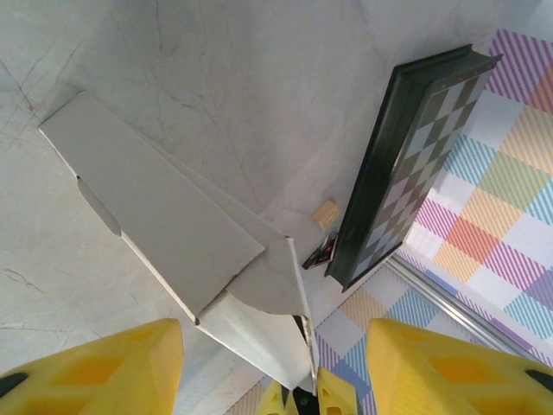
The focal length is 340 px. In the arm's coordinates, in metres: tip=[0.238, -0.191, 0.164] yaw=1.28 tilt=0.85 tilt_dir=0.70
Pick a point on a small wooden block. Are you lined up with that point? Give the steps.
Small wooden block: at (327, 213)
Where the gripper would land if lowered vertically: (235, 296)
Gap right in the image ~ 0.201 m
Gap up in the image ~ -0.222 m (measured in the arm's xy plane; from this camera angle, the point appears above the landing spot)
Image right, in the arm's axes = (cos(yaw), sin(yaw)) = (cos(1.28), sin(1.28)) = (0.287, 0.958)
Image up, in the arm's axes = (-sin(yaw), cos(yaw)) = (-0.958, 0.287)
Move = gap right * image right + gap up * image up = 0.201 * (0.287, 0.958) + (-0.222) * (-0.958, 0.287) = (0.270, 0.129) m
Target = tip + move = (0.238, -0.191) + (0.270, 0.129) = (0.508, -0.062) m
Length of the move = sqrt(0.270**2 + 0.129**2) = 0.299 m
Lined up (within 0.02 m)? 0.299 >= 0.02, so no
